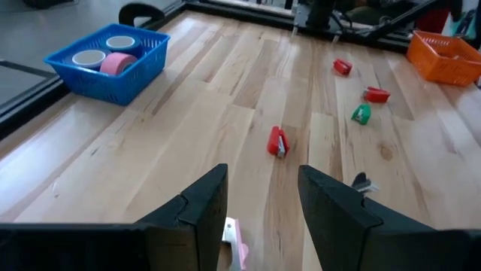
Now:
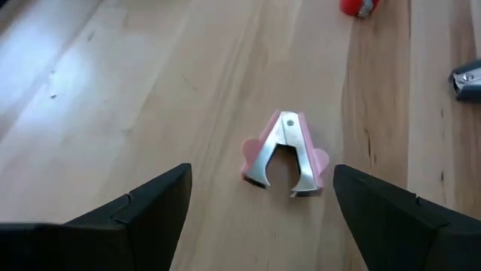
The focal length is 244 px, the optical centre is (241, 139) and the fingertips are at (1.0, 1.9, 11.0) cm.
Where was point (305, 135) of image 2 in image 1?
[237, 234]
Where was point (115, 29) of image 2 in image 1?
[113, 148]
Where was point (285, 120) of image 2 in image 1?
[226, 223]
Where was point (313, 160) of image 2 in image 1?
[240, 252]
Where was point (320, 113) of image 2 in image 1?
[250, 219]
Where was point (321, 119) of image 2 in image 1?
[250, 223]
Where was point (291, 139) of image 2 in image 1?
[229, 237]
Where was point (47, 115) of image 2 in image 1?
[48, 211]
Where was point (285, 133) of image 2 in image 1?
[226, 233]
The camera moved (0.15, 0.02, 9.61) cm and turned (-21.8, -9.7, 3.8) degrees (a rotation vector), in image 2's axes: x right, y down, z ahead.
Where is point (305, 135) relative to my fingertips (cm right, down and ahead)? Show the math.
Same point in image 1: (237, 234)
Lens distortion: small
With the camera's turn undone = (237, 234) rotated by (21.8, 9.7, -3.8) degrees = (281, 136)
Parallax in x = 281 − 305 = -24 px
Pixels from centre = 281 − 241 = 40 px
Depth = (focal length × move right − pixels from centre × move ahead) / parallax = (244 × 0.15 − 40 × 9.61) / (-24) = (36.6 − 384.4) / (-24) = -347.8 / (-24) = 14.5 cm
Right of the camera = (x − centre x) × depth / focal length = (305 − 241) × 14.5 / 244 = 3.8 cm
Down from the camera = (y − centre y) × depth / focal length = (135 − 139) × 14.5 / 244 = -0.2 cm
From the fingertips = (right, down, depth) − fingertips = (3.8, -0.2, 14.5) − (1.0, 1.9, 11.0) = (2.8, -2.1, 3.5) cm
Between the fingers? no
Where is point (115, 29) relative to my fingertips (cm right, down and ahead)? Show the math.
Same point in image 1: (113, 148)
Lens distortion: small
With the camera's turn undone = (113, 148) rotated by (21.8, 9.7, -3.8) degrees = (155, 62)
Parallax in x = 155 − 115 = 40 px
Pixels from centre = 155 − 241 = -86 px
Depth = (focal length × move right − pixels from centre × move ahead) / parallax = (244 × 0.15 − (-86) × 9.61) / 40 = (36.6 − (-826.46)) / 40 = 863.06 / 40 = 21.6 cm
Right of the camera ≈ -11.3 cm
Down from the camera ≈ -9.8 cm
From the fingertips = (right, down, depth) − fingertips = (-11.3, -9.8, 21.6) − (1.0, 1.9, 11.0) = (-12.3, -11.7, 10.6) cm
Between the fingers? no
